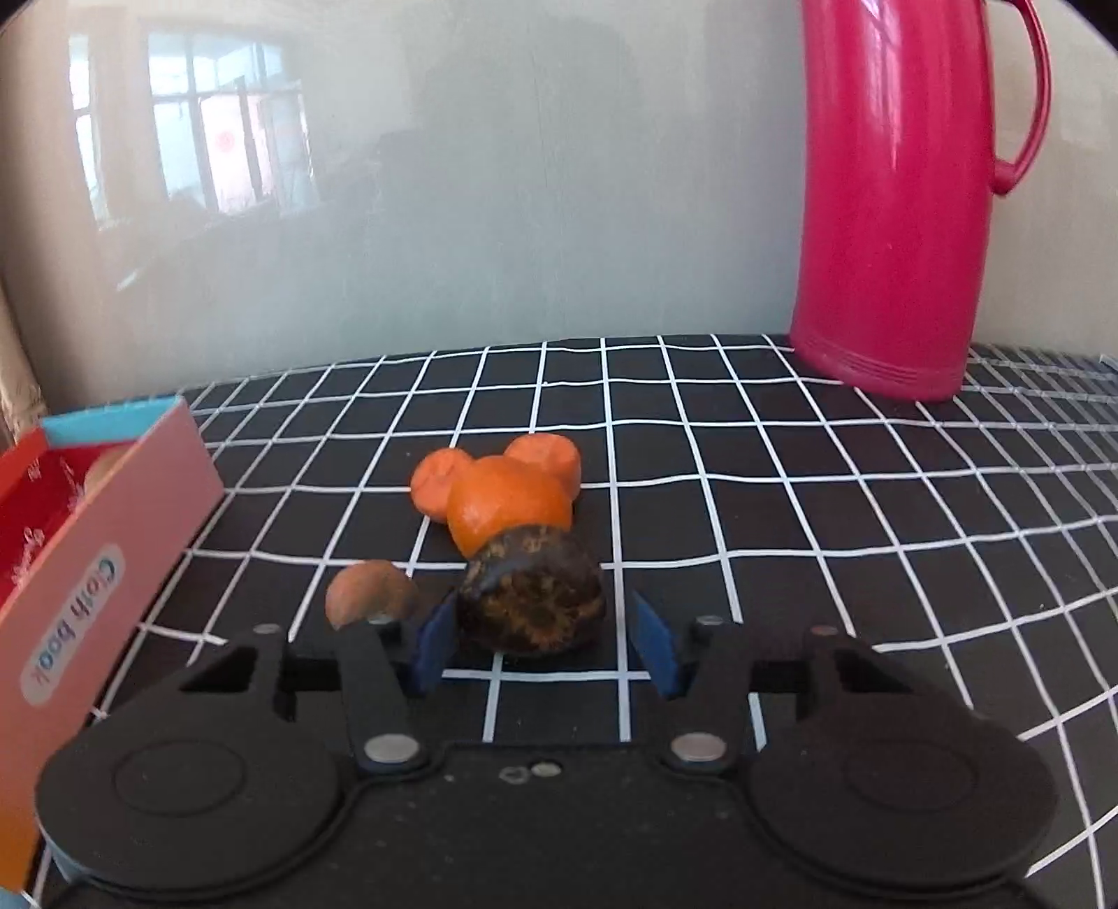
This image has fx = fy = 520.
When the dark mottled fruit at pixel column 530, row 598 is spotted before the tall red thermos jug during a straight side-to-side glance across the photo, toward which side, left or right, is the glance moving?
right
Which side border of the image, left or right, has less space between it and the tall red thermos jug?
right
